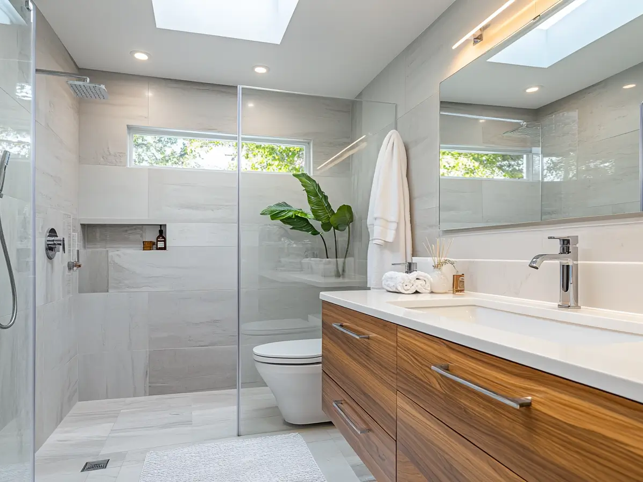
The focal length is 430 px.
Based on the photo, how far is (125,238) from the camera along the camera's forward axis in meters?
3.09

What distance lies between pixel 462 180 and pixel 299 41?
1.32 metres

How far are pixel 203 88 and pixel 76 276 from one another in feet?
5.43

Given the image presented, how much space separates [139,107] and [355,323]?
2.46m

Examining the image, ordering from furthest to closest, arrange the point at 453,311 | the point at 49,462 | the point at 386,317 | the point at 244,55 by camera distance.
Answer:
the point at 244,55, the point at 49,462, the point at 453,311, the point at 386,317

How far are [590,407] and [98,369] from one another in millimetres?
3129

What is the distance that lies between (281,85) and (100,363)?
2.42 meters

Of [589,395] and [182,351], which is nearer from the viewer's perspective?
[589,395]

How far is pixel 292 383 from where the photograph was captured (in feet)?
7.58

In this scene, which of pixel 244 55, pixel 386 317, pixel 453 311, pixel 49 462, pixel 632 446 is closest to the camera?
pixel 632 446

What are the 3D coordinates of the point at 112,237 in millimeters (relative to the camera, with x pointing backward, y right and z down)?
(-3063, -1516, -26)

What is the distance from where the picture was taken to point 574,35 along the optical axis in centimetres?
149

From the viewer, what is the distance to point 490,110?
189cm

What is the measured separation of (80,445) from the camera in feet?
7.56

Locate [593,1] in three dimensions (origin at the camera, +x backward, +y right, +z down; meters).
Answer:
(-1.42, 0.88, -0.78)

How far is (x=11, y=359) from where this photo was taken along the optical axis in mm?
1424

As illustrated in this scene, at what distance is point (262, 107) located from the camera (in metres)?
2.41

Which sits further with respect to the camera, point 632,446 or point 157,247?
point 157,247

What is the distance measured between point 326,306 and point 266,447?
900mm

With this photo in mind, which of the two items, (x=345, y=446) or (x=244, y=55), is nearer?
(x=345, y=446)

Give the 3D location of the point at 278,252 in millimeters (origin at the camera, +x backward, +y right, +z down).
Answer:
(-2439, -244, 66)

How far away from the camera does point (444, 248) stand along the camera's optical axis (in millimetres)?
2212

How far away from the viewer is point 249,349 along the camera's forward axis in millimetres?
2448
